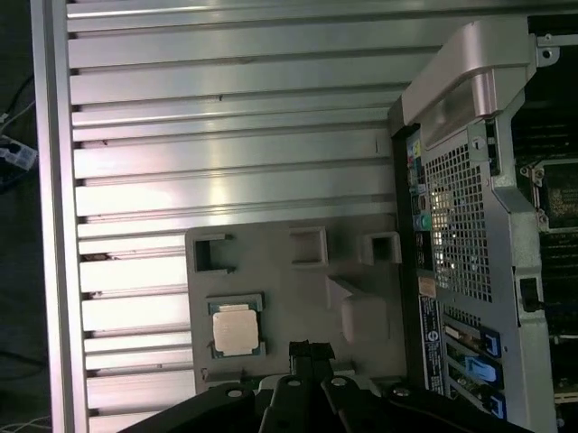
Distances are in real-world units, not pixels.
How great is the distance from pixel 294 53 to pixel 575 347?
416 millimetres

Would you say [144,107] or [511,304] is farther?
[144,107]

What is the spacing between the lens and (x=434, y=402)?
10.6cm

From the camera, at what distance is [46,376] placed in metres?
1.131

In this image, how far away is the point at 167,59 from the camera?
1.231ft

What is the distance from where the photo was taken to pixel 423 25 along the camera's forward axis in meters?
0.383

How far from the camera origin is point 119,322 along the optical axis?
0.365m

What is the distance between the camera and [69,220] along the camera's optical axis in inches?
14.44

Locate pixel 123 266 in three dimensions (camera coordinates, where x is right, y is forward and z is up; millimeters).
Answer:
(-171, 367, -47)

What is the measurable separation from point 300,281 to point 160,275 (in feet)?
0.474

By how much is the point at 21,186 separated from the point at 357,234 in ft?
3.988

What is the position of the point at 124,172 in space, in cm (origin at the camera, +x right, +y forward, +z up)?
(-17.2, 37.0, 5.0)

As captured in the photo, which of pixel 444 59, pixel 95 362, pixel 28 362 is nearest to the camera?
pixel 444 59

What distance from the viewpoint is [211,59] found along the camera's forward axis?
378 mm

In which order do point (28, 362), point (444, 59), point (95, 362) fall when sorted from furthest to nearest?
point (28, 362) > point (95, 362) > point (444, 59)

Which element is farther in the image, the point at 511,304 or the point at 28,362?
the point at 28,362

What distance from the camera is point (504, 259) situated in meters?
0.215

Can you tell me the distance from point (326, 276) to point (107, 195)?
0.793 feet

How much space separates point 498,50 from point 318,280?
243mm

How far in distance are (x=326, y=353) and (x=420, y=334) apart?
0.800ft

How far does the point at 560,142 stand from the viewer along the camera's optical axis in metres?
0.366

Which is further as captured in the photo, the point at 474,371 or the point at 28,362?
the point at 28,362

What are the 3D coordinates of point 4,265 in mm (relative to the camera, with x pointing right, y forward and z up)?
(-912, 1134, -144)
